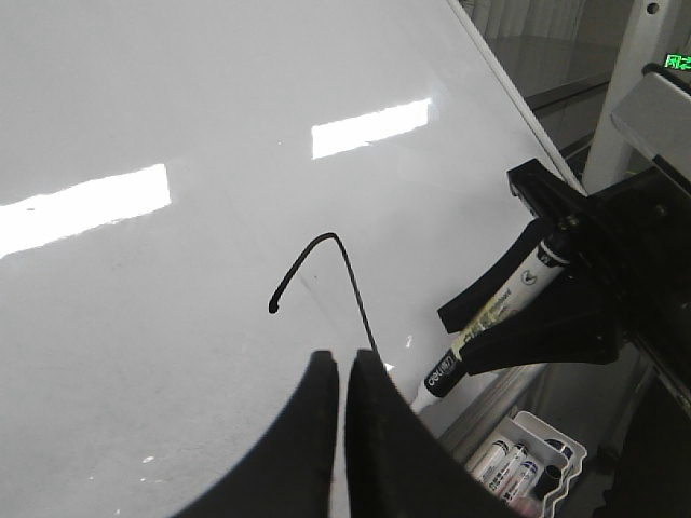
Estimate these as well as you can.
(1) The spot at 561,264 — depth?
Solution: The scene depth at the spot at 561,264 is 26.2 cm.
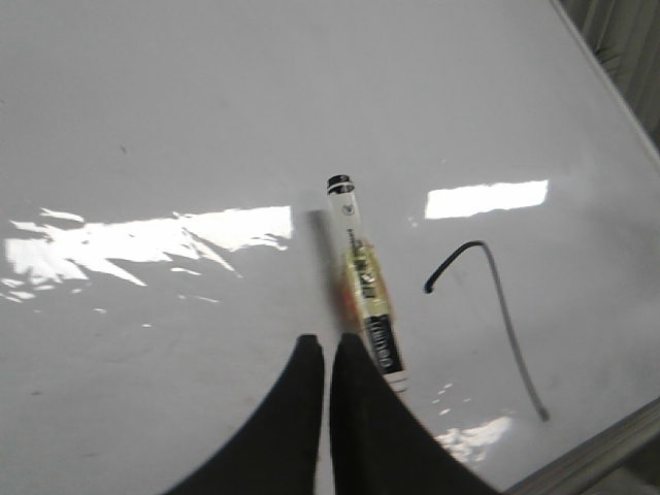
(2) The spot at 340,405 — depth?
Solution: The scene depth at the spot at 340,405 is 8.8 cm.
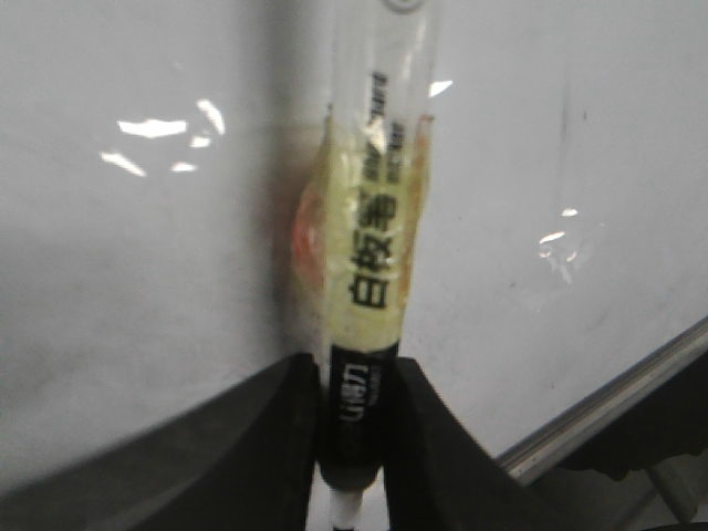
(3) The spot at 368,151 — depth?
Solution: The scene depth at the spot at 368,151 is 7.9 cm.
